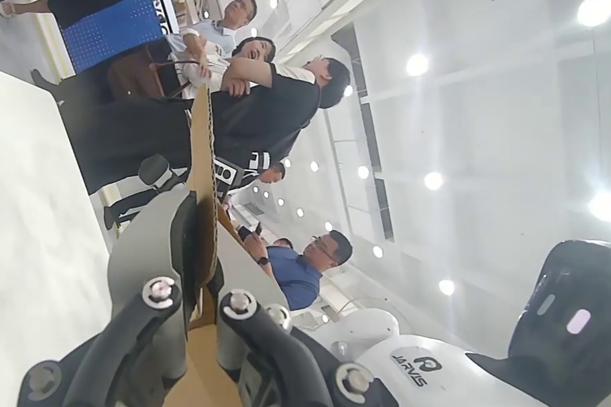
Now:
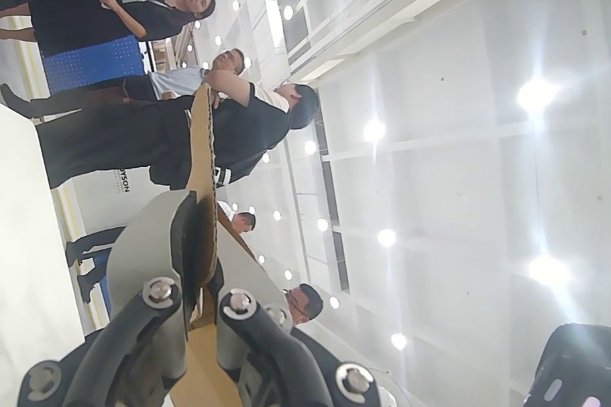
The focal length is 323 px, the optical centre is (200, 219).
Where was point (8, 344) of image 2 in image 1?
[48, 274]
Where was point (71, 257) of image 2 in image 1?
[109, 220]
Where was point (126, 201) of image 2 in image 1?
hidden
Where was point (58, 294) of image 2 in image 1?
[91, 241]
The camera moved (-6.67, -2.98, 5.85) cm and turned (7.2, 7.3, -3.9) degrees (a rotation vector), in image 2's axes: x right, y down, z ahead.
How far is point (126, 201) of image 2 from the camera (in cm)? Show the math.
Same point in image 1: hidden, so can't triangulate
Depth by eye: about 327.7 cm
